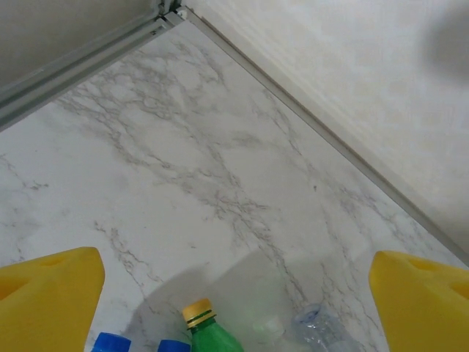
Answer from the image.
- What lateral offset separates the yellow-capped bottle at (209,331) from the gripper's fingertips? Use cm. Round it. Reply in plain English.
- About 3cm to the left.
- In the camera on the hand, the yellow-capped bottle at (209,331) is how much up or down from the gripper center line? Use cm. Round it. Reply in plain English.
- Go 19cm down.
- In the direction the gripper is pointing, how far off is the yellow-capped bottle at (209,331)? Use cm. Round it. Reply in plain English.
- Looks like 10cm.
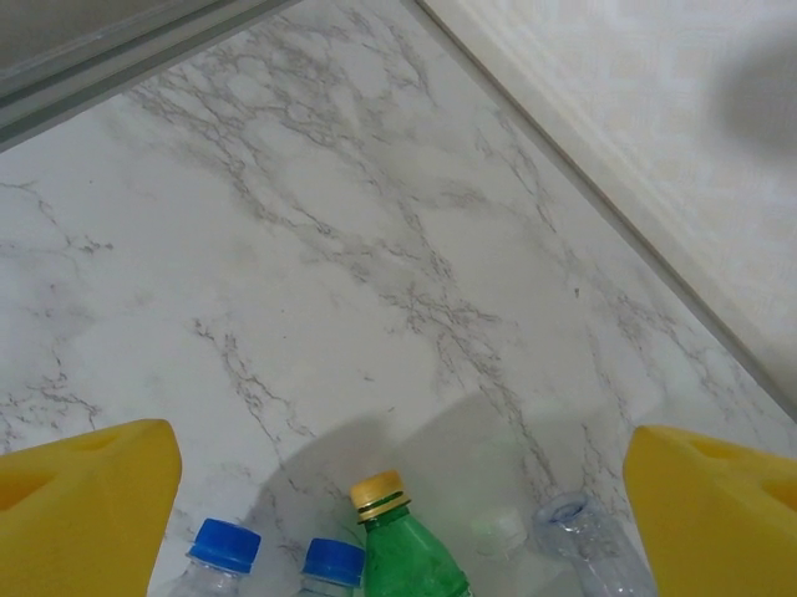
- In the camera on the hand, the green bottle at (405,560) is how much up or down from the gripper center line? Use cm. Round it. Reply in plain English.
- Go 17cm down.
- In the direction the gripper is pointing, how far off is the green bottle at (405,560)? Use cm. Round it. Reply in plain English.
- Looks like 8cm.
